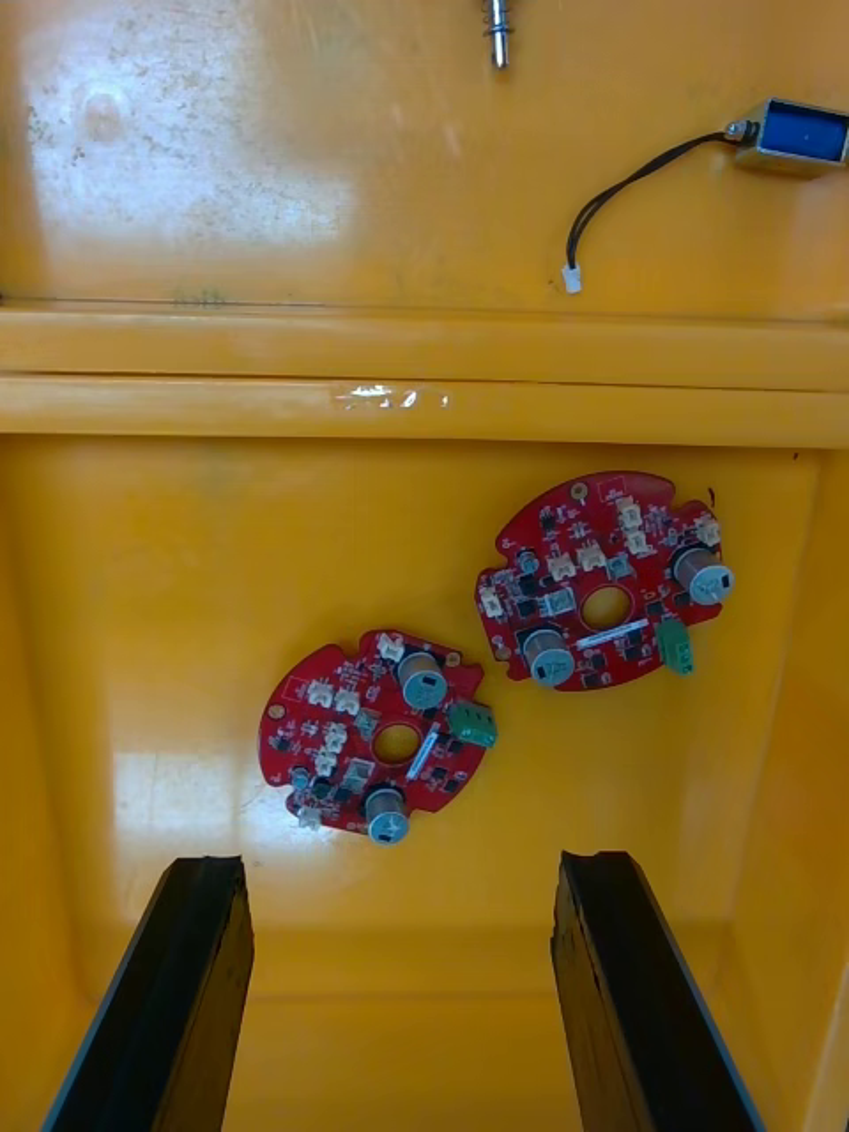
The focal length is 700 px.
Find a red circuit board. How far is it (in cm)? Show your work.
Location: (552, 556)
Edges: (482, 620), (718, 541)
Apparent size = √((718 − 482)² + (620 − 541)²) = 249 px
Real size ≈ 8.9 cm
Depth = focal length × real size / apparent size = 700 × 8.9 / 249 = 25.0 cm
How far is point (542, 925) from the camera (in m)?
0.317
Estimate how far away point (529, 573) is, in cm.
25.1
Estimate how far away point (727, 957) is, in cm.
31.8
